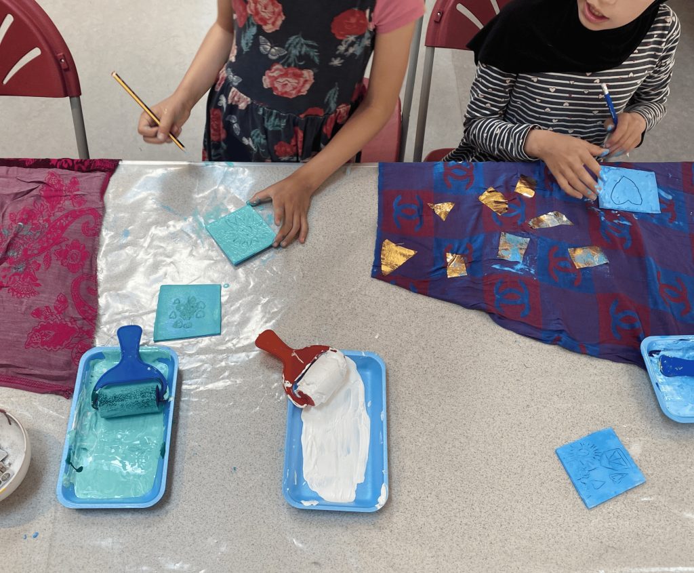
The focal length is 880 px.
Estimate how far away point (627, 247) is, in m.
1.449
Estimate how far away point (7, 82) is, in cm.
162.2
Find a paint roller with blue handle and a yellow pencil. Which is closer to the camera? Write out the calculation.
Paint roller with blue handle: pixel (129, 381), depth ≈ 124.1 cm
Yellow pencil: pixel (144, 107), depth ≈ 139.0 cm
Depths: 124.1 < 139.0
Closer to the camera: paint roller with blue handle
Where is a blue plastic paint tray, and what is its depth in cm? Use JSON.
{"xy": [117, 436], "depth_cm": 121.8}
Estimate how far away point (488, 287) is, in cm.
139.4
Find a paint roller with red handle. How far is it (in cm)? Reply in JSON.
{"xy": [292, 363], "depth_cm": 127.6}
